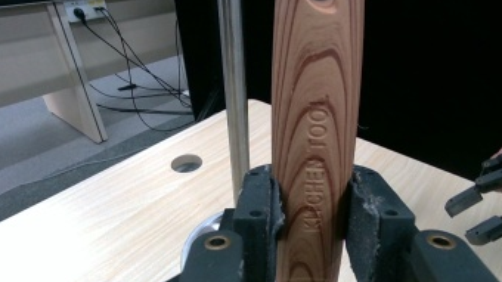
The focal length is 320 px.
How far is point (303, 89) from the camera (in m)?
0.087
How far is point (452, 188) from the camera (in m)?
0.502
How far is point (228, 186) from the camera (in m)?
0.476
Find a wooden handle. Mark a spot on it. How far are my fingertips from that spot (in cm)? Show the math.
Where the fingertips would meet: at (310, 189), depth ≈ 11.4 cm
Wooden handle: at (319, 24), depth ≈ 8.1 cm
Forward = object depth - fingertip depth = 8.1 - 11.4 = -3.3 cm
Right of the fingertips ≈ 0.0 cm
Down from the fingertips ≈ -4.4 cm
Straight-line distance = √(forward² + right² + down²) = √((-3.3)² + 0.0² + (-4.4)²) = 5.5 cm
